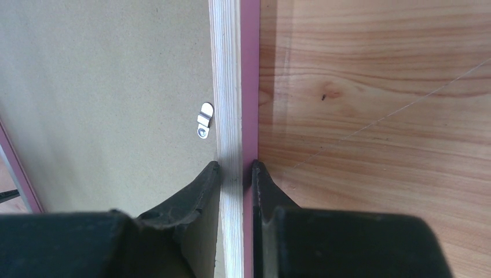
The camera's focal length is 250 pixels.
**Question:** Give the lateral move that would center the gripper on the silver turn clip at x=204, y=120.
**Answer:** 0.017 metres to the left, more or less.

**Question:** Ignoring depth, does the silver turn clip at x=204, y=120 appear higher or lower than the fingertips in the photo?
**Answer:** In the photo, the silver turn clip at x=204, y=120 appears higher than the fingertips.

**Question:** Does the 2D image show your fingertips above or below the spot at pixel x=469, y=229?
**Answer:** In the 2D image, the fingertips are above the spot at pixel x=469, y=229.

